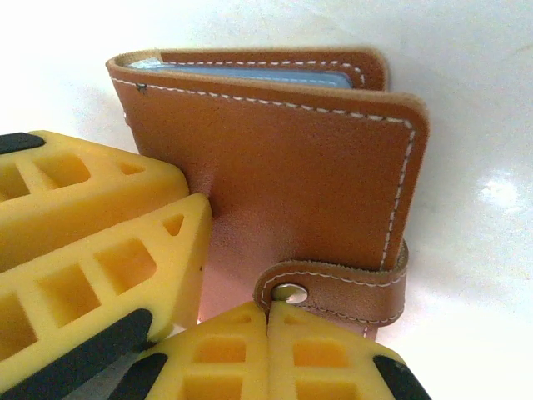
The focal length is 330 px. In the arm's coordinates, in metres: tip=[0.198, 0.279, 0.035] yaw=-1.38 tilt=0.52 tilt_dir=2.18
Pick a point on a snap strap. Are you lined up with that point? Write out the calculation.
Snap strap: at (333, 283)
Spot straight below the gripper: (302, 261)
Error right in the picture ~ 0.015 m
Error up in the picture ~ 0.020 m, after correcting for the viewing angle (in raw pixels, the point is below the landing spot)
Picture right, in the arm's axes = (cos(yaw), sin(yaw)) = (cos(-1.38), sin(-1.38)) = (0.190, -0.982)
Picture up, in the arm's axes = (-sin(yaw), cos(yaw)) = (0.982, 0.190)
Move = error right * picture right + error up * picture up = 0.015 * (0.190, -0.982) + 0.020 * (0.982, 0.190) = (0.022, -0.011) m
Goal = tip + move = (0.198, 0.279) + (0.022, -0.011) = (0.220, 0.268) m
Distance to move = sqrt(0.022**2 + (-0.011)**2) = 0.025 m
Lined up (within 0.02 m)? 0.025 >= 0.02, so no
